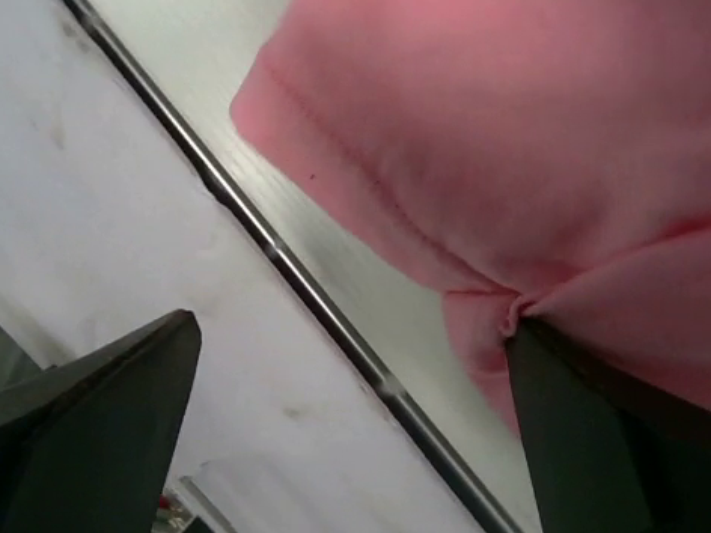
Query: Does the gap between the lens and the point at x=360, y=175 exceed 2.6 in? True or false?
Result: True.
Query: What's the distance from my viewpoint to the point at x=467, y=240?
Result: ~5.5 in.
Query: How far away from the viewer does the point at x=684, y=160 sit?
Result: ~3.9 in.
